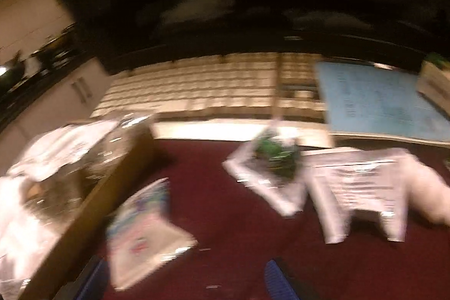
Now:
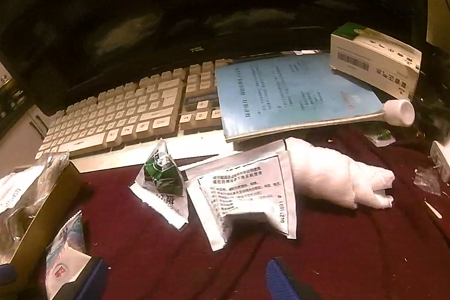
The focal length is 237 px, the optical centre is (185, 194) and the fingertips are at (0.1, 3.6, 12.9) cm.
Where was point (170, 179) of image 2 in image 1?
[290, 162]
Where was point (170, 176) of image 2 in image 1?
[290, 159]
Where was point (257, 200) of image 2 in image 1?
[374, 200]
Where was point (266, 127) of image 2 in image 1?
[367, 131]
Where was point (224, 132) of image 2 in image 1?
[328, 126]
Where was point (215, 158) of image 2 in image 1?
[331, 151]
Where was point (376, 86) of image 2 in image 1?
out of view
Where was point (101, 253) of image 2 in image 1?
[190, 232]
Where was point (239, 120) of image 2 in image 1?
[345, 119]
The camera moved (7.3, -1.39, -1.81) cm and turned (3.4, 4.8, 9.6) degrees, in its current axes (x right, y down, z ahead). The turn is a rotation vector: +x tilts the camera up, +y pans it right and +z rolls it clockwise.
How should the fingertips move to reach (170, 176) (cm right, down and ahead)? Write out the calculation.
Match in image 1: (290, 159)
Lens distortion: too large to triangulate
Depth ≈ 18.8 cm
Right of the camera = (x - centre x) * depth / focal length = (170 - 185) * 18.8 / 237 = -1.2 cm
Down from the camera = (y - centre y) * depth / focal length = (176 - 194) * 18.8 / 237 = -1.4 cm
From the fingertips = (right, down, depth) - fingertips = (-1.2, -1.4, 18.8) - (0.1, 3.6, 12.9) = (-1.3, -5.0, 5.9) cm
Between the fingers? no
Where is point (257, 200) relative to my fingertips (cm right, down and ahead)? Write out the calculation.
Match in image 1: (374, 200)
Lens distortion: too large to triangulate
Depth ≈ 16.2 cm
Right of the camera ≈ 5.1 cm
Down from the camera ≈ 0.4 cm
From the fingertips = (right, down, depth) - fingertips = (5.1, 0.4, 16.2) - (0.1, 3.6, 12.9) = (5.0, -3.2, 3.3) cm
Between the fingers? no
